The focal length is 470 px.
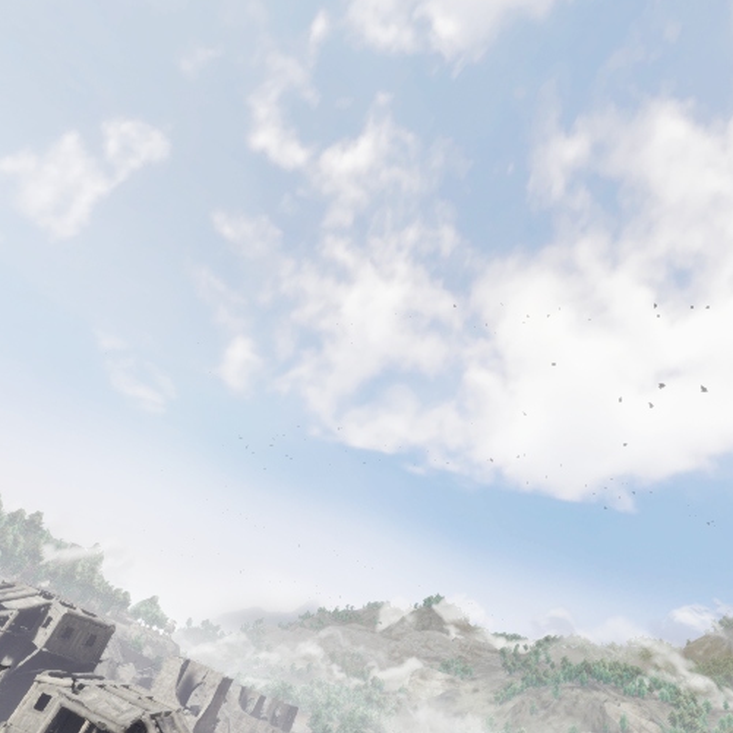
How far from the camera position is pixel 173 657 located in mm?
46714

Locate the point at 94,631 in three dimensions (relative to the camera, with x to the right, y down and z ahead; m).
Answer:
(-23.17, 22.85, 37.49)

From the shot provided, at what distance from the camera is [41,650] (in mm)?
33935

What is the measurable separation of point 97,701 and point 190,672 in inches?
1065

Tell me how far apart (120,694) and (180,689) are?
2288cm

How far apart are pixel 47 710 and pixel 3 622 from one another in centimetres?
1540

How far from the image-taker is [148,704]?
1218 inches

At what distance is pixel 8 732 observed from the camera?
85.6 feet

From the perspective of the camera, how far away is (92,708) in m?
26.8

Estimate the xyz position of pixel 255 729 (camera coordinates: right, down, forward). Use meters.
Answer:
(-18.77, 61.68, 73.08)

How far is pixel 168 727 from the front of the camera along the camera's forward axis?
30142 mm

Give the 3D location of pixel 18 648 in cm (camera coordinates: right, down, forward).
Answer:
(-2782, 2284, 3497)

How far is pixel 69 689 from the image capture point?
27454 mm

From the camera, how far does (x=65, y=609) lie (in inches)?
1421

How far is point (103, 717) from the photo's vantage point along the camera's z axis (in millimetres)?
26773
